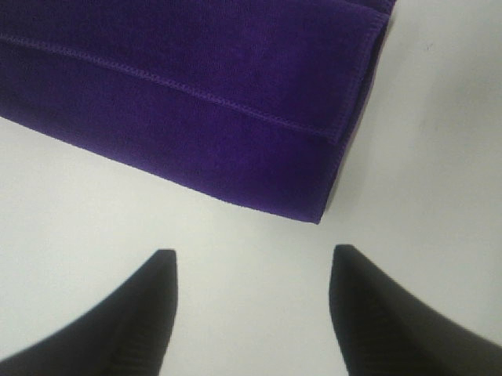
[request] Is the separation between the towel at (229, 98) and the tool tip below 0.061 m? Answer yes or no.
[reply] no
